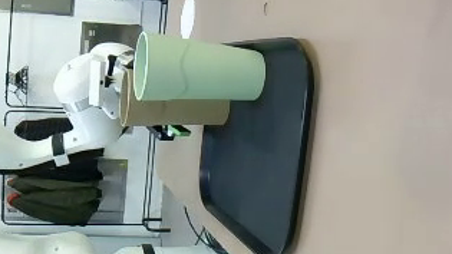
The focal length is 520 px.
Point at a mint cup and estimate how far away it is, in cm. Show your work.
Pixel: (174, 68)
Opposite edges: (195, 98), (203, 41)
Size in pixels = √((203 - 195)² + (98 - 41)²) = 58 px
Actual size ≈ 7.1 cm
Depth = focal length · actual size / size in pixels = 520 · 7.1 / 58 = 63.7 cm
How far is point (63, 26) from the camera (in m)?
3.89
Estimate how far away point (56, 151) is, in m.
1.01
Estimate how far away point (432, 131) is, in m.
0.35
